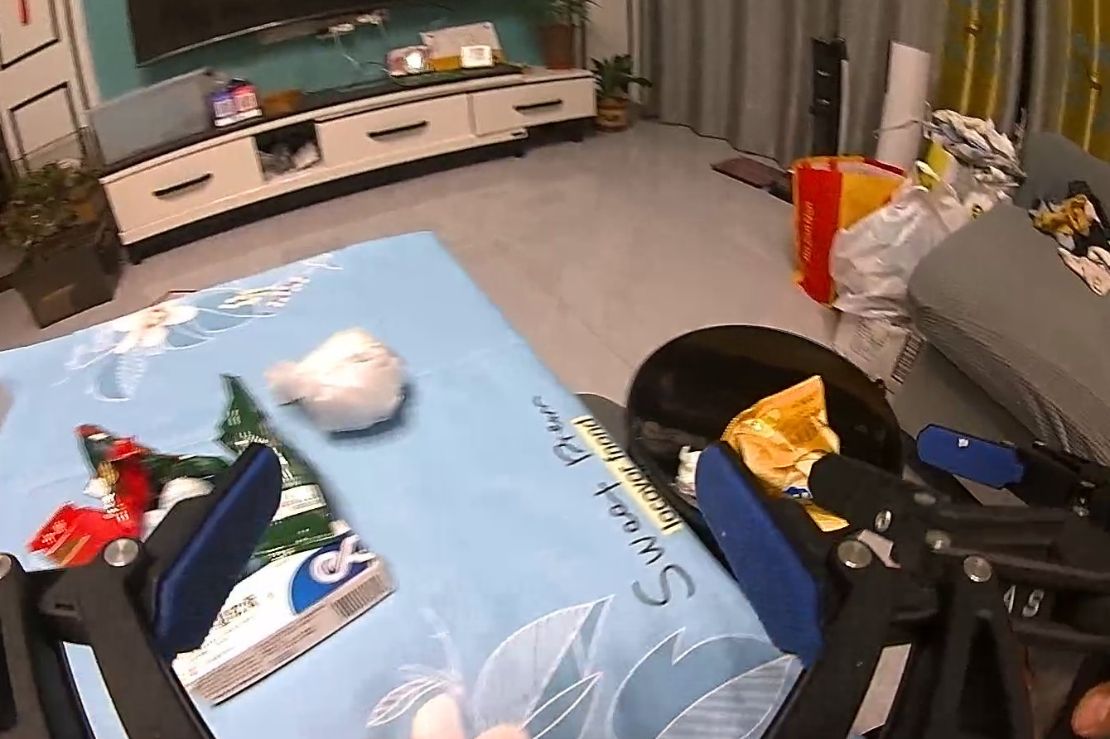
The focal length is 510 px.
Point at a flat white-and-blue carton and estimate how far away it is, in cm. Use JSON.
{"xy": [296, 607], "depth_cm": 21.7}
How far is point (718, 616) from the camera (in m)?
0.212
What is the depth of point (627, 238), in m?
1.463
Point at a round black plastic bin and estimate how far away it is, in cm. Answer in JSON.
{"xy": [755, 352], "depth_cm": 40.9}
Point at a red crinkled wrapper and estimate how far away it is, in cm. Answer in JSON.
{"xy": [126, 475], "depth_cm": 26.0}
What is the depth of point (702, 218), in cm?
154.7
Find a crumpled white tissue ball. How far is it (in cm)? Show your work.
Position in the image: (342, 381)
Endpoints: (320, 345), (366, 432)
Apparent span = √((366 − 320)² + (432 − 345)²) = 98 px
Actual span ≈ 6.8 cm
Distance from the camera = focal length × actual span ÷ apparent span = 510 × 6.8 ÷ 98 = 35.4 cm
